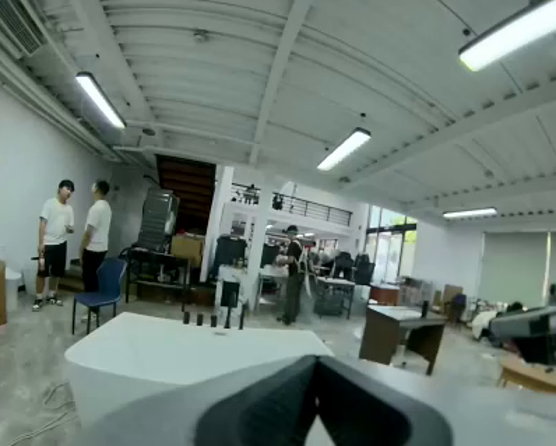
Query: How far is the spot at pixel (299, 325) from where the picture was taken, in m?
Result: Its depth is about 3.231 metres.
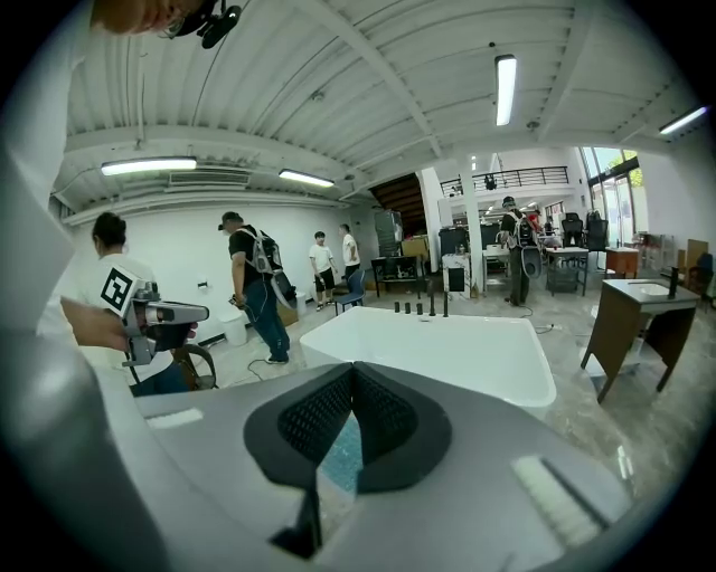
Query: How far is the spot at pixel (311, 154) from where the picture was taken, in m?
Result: Its depth is about 2.316 metres.
